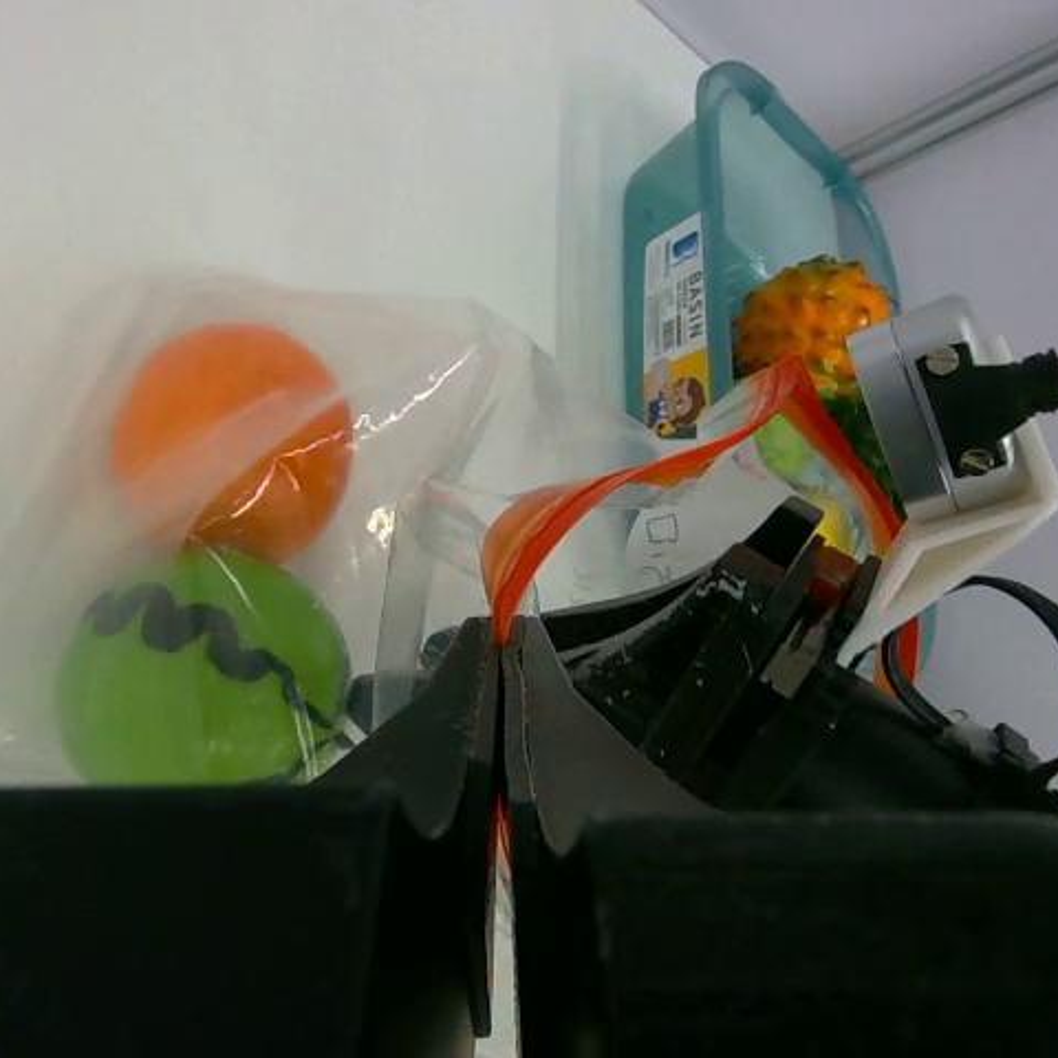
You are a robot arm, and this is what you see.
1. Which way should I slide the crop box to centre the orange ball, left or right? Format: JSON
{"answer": "left"}
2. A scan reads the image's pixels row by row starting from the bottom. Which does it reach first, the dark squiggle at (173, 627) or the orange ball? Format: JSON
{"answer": "the dark squiggle"}
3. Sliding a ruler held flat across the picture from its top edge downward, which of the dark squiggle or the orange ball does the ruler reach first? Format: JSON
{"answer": "the orange ball"}
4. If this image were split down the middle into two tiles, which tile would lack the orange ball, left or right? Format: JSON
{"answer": "right"}
